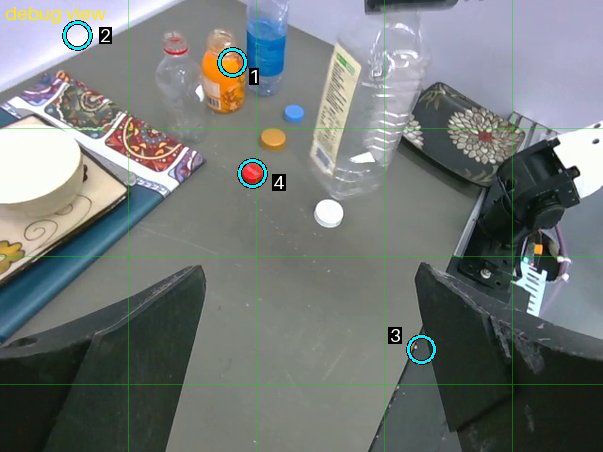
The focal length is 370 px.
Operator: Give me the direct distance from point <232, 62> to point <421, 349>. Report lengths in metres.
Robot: 0.473 m
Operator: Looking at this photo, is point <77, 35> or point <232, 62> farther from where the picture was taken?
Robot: point <77, 35>
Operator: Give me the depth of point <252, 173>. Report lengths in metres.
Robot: 0.528 m
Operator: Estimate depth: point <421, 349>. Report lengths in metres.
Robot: 0.435 m
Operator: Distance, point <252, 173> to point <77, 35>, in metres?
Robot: 0.441 m
